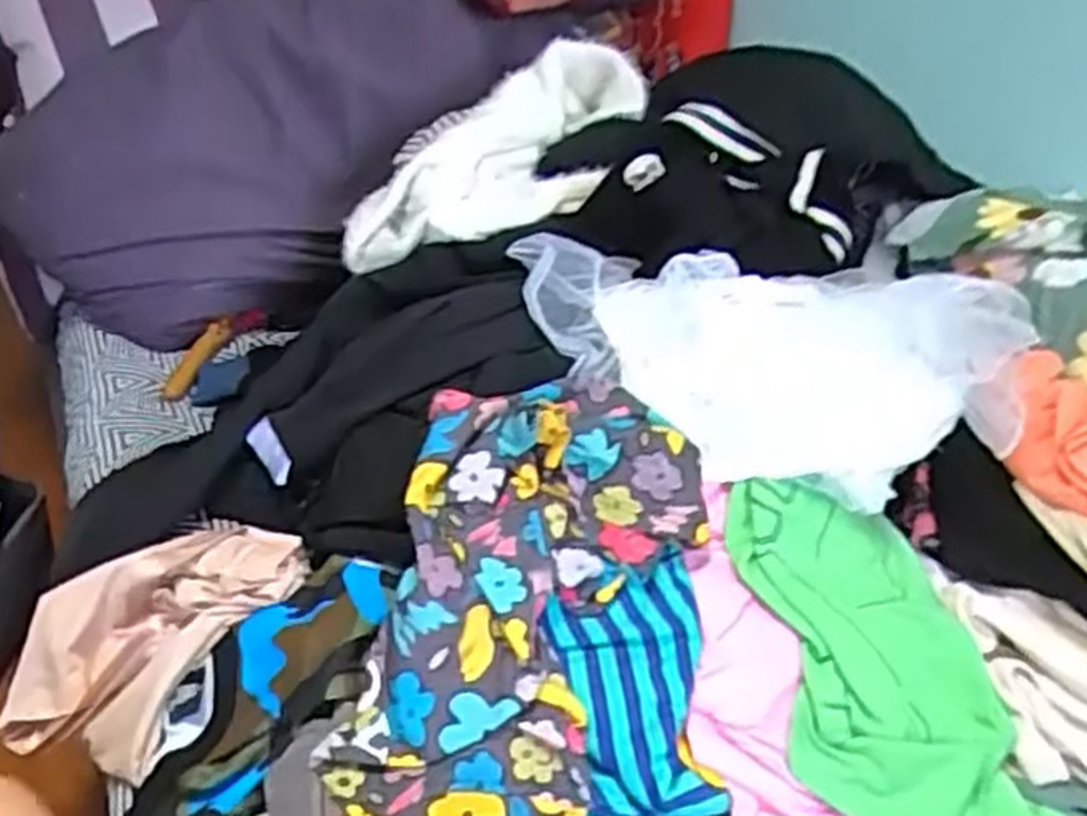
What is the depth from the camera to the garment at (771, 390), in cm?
88.7
